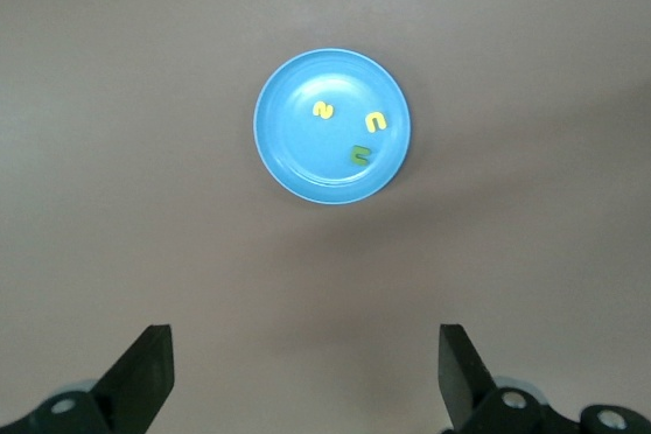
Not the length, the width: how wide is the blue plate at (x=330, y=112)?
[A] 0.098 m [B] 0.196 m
[B] 0.196 m
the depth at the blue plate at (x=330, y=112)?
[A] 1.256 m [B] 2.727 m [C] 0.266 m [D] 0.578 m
[D] 0.578 m
